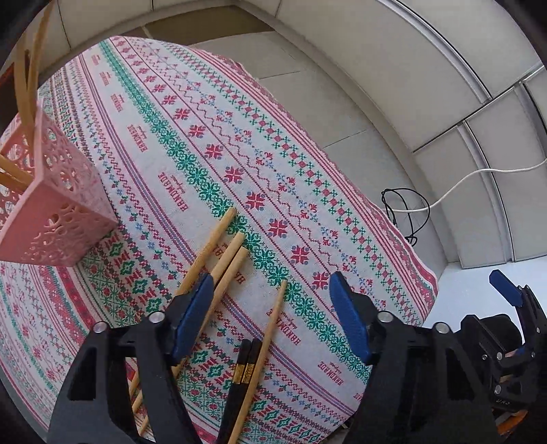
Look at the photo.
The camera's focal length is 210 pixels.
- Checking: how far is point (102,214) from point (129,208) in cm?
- 3.3 centimeters.
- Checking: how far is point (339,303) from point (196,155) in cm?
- 15.5 centimeters.
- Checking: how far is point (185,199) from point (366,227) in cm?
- 16.4 centimeters.
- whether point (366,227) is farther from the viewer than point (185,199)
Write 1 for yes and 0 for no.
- 1
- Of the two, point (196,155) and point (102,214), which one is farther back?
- Point (196,155).
